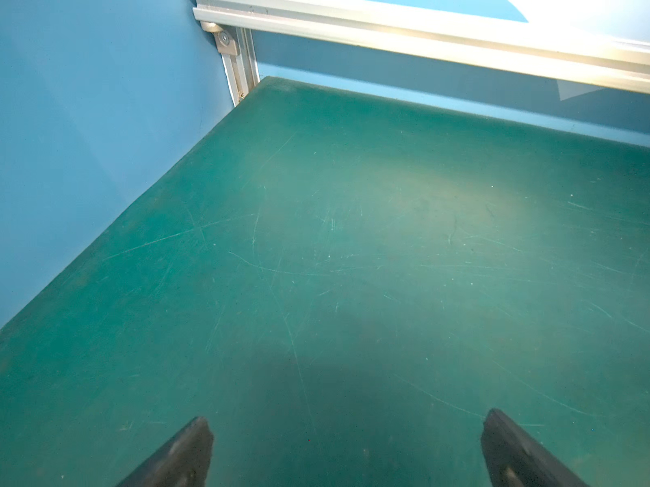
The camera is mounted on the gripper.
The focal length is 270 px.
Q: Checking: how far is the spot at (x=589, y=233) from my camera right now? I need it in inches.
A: 9 in.
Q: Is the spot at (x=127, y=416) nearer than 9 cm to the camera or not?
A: No.
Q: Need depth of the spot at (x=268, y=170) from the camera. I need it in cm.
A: 27 cm.
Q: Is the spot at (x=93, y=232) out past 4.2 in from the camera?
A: Yes.
